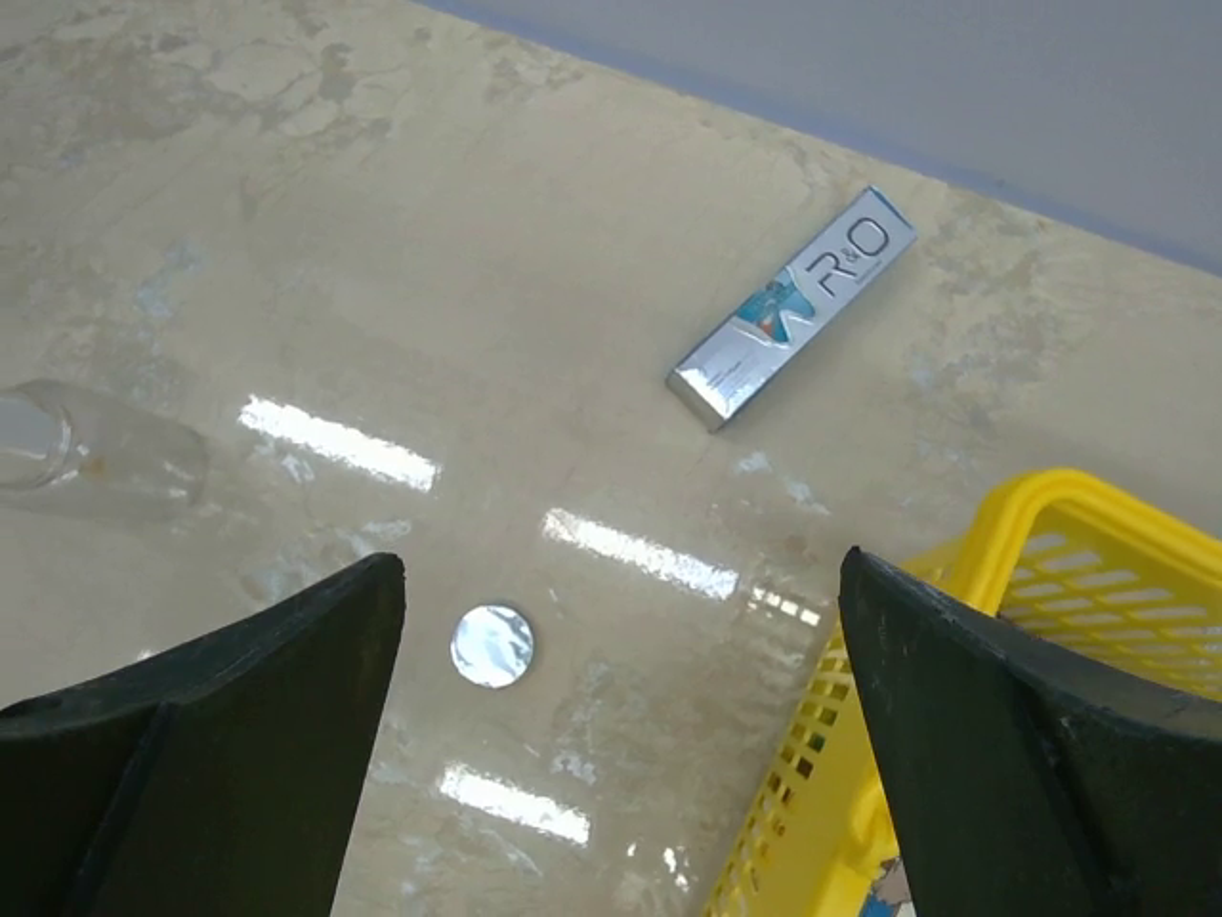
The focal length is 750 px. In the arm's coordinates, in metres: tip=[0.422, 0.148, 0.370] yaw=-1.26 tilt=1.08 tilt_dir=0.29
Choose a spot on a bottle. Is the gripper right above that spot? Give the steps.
Bottle: at (128, 469)
Going straight down, the gripper lands at: (605, 606)
Offset right in the image ≈ -0.301 m
Offset up in the image ≈ 0.082 m
Image right, in the arm's axes = (cos(yaw), sin(yaw)) = (cos(-1.26), sin(-1.26)) = (0.306, -0.952)
Image up, in the arm's axes = (-sin(yaw), cos(yaw)) = (0.952, 0.306)
Move = offset right × image right + offset up × image up = -0.301 × (0.306, -0.952) + 0.082 × (0.952, 0.306) = (-0.014, 0.312) m
Goal = tip + move = (0.422, 0.148) + (-0.014, 0.312) = (0.408, 0.460) m
Distance to move = √((-0.014)² + 0.312²) = 0.312 m
Lined up (within 0.02 m)? 0.312 ≥ 0.02, so no
